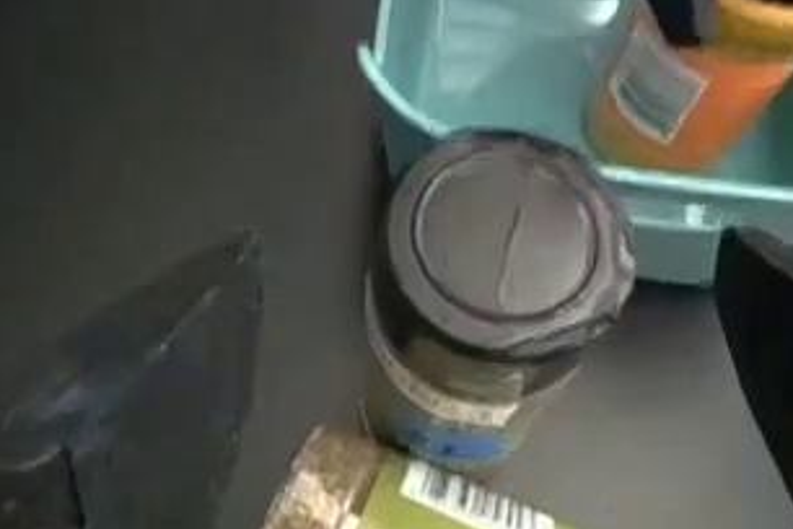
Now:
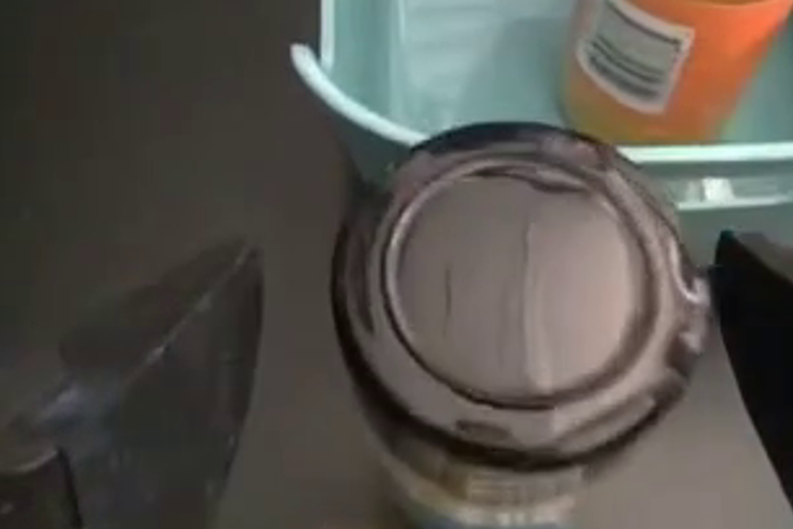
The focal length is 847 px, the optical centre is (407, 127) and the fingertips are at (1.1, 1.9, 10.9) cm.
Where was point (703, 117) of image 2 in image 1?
[702, 153]
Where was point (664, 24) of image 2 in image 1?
[687, 72]
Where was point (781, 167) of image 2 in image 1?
[737, 202]
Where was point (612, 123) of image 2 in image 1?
[628, 146]
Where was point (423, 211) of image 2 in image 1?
[444, 185]
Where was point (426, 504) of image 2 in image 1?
[409, 398]
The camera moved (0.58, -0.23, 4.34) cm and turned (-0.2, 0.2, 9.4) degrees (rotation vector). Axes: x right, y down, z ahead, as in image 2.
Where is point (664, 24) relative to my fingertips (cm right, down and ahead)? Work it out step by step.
Same point in image 1: (687, 72)
Lens distortion: small
Corrected for the turn = (687, 72) rotated by (0.2, -0.2, -9.4) degrees = (671, 24)
Shift in x = 671 - 664 = 7 px, too small to triangulate
Estimated depth: about 17.5 cm
Right of the camera = (x - centre x) * depth / focal length = (664 - 407) * 17.5 / 847 = 5.3 cm
Down from the camera = (y - centre y) * depth / focal length = (24 - 127) * 17.5 / 847 = -2.1 cm
From the fingertips = (right, down, depth) - fingertips = (5.3, -2.1, 17.5) - (1.1, 1.9, 10.9) = (4.2, -4.0, 6.6) cm
Between the fingers? no
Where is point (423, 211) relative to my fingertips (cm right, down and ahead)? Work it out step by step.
Same point in image 1: (444, 185)
Lens distortion: small
Corrected for the turn = (444, 185) rotated by (0.2, -0.2, -9.4) degrees = (450, 175)
Shift in y = 175 - 211 = -36 px
Pixels from centre = 175 - 127 = 48 px
Depth = (focal length * move down - pixels from centre * move ahead) / shift = (847 * (-0.23) - 48 * 4.34) / (-36) = (-194.81 - 208.32) / (-36) = -403.13 / (-36) = 11.2 cm
Right of the camera = (x - centre x) * depth / focal length = (423 - 407) * 11.2 / 847 = 0.2 cm
Down from the camera = (y - centre y) * depth / focal length = (211 - 127) * 11.2 / 847 = 1.1 cm
From the fingertips = (right, down, depth) - fingertips = (0.2, 1.1, 11.2) - (1.1, 1.9, 10.9) = (-0.9, -0.8, 0.3) cm
Between the fingers? maybe
